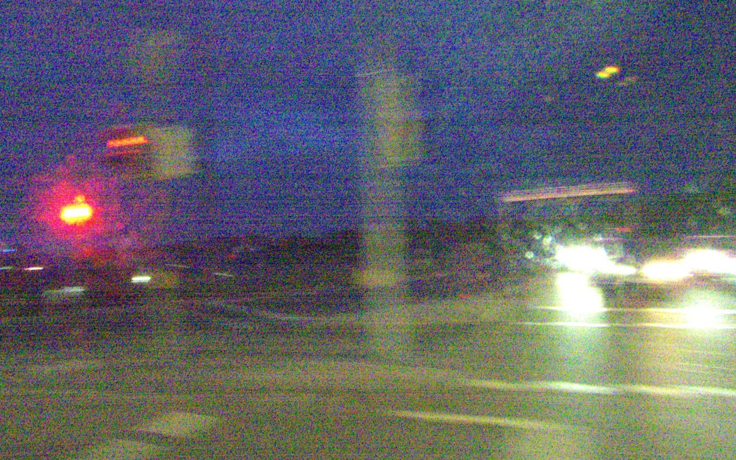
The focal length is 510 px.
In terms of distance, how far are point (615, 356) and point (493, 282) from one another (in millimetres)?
13522

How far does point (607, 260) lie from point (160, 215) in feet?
40.4

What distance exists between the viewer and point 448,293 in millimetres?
15812

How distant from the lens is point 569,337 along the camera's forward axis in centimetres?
801

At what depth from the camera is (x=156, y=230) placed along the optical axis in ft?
20.1

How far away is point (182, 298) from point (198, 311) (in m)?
2.46

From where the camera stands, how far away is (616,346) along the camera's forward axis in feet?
23.8

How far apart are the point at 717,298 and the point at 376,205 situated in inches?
450

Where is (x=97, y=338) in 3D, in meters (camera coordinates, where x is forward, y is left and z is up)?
(8.69, 4.79, -1.83)

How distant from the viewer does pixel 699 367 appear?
6.07 m

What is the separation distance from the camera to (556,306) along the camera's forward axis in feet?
39.1

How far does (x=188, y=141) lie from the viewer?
656 cm

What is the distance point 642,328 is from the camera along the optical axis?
8.83 metres

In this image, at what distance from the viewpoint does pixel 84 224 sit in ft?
45.9

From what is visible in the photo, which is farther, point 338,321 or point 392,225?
point 338,321

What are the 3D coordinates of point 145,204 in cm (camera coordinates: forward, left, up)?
(613, 273, 30)

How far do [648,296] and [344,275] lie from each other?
12.2 m

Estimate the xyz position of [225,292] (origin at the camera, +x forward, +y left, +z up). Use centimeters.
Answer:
(1543, 437, -186)

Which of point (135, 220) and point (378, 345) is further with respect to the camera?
point (135, 220)

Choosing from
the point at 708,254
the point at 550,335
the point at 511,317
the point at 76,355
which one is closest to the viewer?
the point at 76,355

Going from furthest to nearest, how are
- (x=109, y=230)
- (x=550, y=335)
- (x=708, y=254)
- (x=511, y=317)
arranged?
1. (x=109, y=230)
2. (x=708, y=254)
3. (x=511, y=317)
4. (x=550, y=335)

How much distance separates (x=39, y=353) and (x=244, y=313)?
4.74 m
